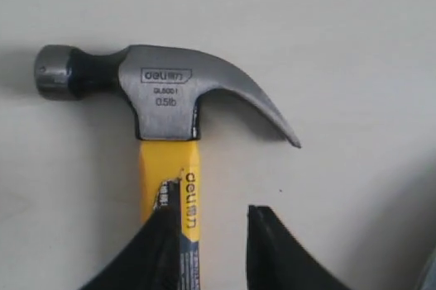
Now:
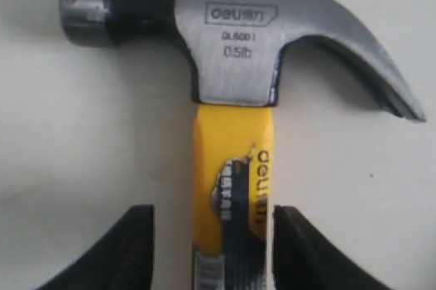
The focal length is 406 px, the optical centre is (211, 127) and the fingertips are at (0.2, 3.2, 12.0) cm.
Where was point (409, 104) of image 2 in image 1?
[288, 135]
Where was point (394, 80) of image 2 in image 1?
[275, 118]
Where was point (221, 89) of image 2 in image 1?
[156, 129]
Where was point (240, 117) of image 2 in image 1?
[171, 149]
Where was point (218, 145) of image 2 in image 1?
[156, 170]
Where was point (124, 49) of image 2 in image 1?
[84, 101]
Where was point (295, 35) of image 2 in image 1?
[206, 89]
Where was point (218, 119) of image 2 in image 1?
[155, 151]
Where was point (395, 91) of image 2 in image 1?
[277, 125]
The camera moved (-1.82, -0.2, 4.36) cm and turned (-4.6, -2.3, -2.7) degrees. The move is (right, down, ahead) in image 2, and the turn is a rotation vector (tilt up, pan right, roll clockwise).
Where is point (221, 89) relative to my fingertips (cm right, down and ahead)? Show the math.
In image 1: (156, 129)
Lens distortion: small
With the camera's turn undone = (156, 129) rotated by (4.6, 2.3, 2.7) degrees = (173, 94)
Disparity in x = 173 - 221 = -48 px
Pixels from centre = 173 - 211 = -38 px
Depth = (focal length × move right - pixels from centre × move ahead) / disparity = (406 × (-1.82) - (-38) × 4.36) / (-48) = (-738.92 - (-165.68)) / (-48) = -573.24 / (-48) = 11.9 cm
Right of the camera = (x - centre x) × depth / focal length = (221 - 211) × 11.9 / 406 = 0.3 cm
Down from the camera = (y - centre y) × depth / focal length = (89 - 127) × 11.9 / 406 = -1.1 cm
From the fingertips = (right, down, depth) - fingertips = (0.3, -1.1, 11.9) - (0.2, 3.2, 12.0) = (0.1, -4.3, -0.1) cm
Between the fingers? no
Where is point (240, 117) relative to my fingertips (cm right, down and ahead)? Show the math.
In image 1: (171, 149)
Lens distortion: small
With the camera's turn undone = (171, 149) rotated by (4.6, 2.3, 2.7) degrees = (187, 115)
Disparity in x = 187 - 240 = -53 px
Pixels from centre = 187 - 211 = -24 px
Depth = (focal length × move right - pixels from centre × move ahead) / disparity = (406 × (-1.82) - (-24) × 4.36) / (-53) = (-738.92 - (-104.64)) / (-53) = -634.28 / (-53) = 12.0 cm
Right of the camera = (x - centre x) × depth / focal length = (240 - 211) × 12.0 / 406 = 0.9 cm
Down from the camera = (y - centre y) × depth / focal length = (117 - 127) × 12.0 / 406 = -0.3 cm
From the fingertips = (right, down, depth) - fingertips = (0.9, -0.3, 12.0) - (0.2, 3.2, 12.0) = (0.7, -3.5, 0.0) cm
Between the fingers? no
